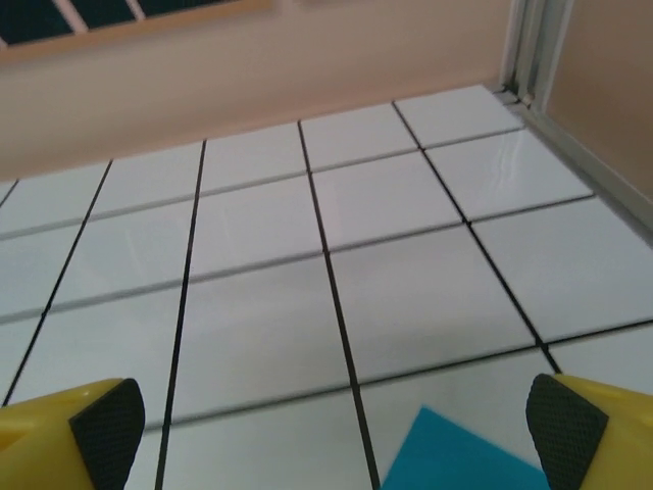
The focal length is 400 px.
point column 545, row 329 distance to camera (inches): 8.6
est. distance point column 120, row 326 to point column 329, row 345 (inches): 5.4
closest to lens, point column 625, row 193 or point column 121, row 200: point column 625, row 193
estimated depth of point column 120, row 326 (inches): 10.2
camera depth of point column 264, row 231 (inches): 12.0
